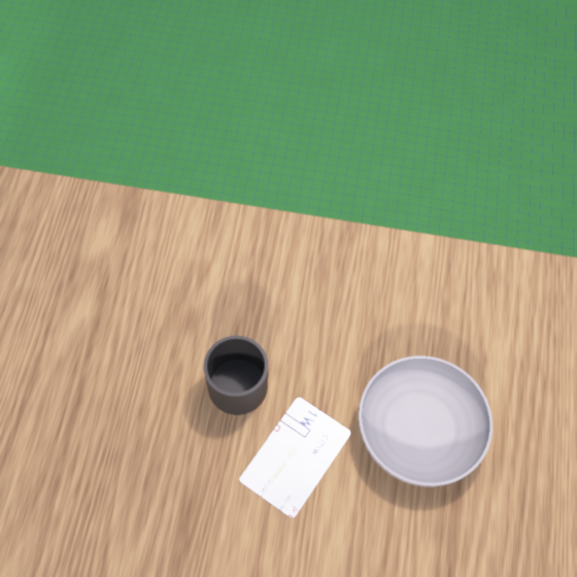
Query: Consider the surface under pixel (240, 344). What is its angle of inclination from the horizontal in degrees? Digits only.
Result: 89
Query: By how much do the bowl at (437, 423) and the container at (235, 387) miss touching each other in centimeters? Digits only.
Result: 8
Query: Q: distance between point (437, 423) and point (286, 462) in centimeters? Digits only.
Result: 13
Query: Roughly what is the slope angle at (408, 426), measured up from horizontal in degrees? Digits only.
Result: 0
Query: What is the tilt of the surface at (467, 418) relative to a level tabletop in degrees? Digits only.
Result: 30
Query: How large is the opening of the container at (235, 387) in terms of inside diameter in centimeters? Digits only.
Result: 5
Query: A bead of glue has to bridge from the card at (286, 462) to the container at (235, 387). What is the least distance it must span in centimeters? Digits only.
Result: 2
